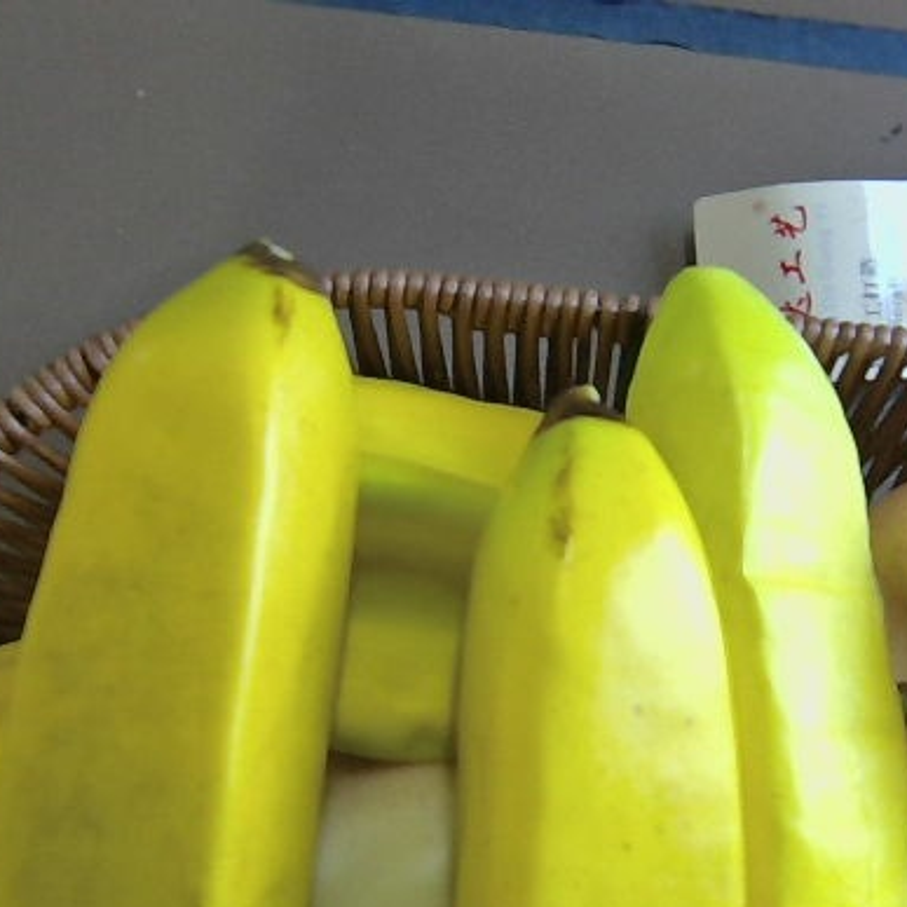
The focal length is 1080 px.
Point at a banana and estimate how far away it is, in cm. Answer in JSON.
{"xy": [601, 861], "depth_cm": 13.6}
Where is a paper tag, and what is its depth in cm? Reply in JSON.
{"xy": [877, 251], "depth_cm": 23.2}
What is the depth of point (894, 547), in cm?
18.3
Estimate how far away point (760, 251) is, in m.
0.23
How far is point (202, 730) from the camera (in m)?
0.13
